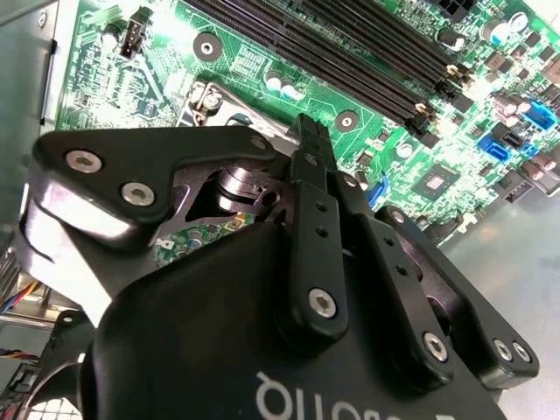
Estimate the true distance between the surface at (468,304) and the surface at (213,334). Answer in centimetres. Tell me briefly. About 8.0 cm apart.
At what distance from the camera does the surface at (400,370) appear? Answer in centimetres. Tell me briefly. Roughly 7.3 cm.
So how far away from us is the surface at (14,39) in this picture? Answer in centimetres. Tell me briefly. Depth: 11.7 cm.
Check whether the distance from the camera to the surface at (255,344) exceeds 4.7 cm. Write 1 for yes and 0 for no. 1
